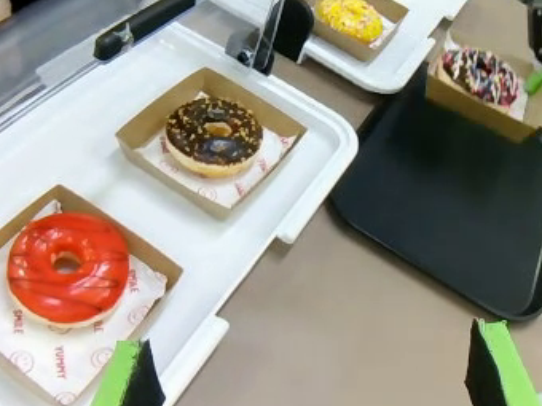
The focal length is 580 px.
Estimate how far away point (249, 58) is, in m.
0.610
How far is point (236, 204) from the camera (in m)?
0.511
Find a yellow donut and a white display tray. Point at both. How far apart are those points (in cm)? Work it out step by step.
Yellow donut: pixel (346, 11), depth ~ 75.3 cm
White display tray: pixel (62, 142), depth ~ 52.2 cm
Offset in the image plane ~ 34.9 cm
Depth offset = 75.3 - 52.2 = 23.1 cm
Distance = sqrt(offset in the image plane**2 + depth offset**2) = sqrt(34.9**2 + 23.1**2) = 41.9 cm
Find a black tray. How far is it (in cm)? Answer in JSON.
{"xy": [463, 201], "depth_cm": 62.4}
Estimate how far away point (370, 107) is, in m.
0.688
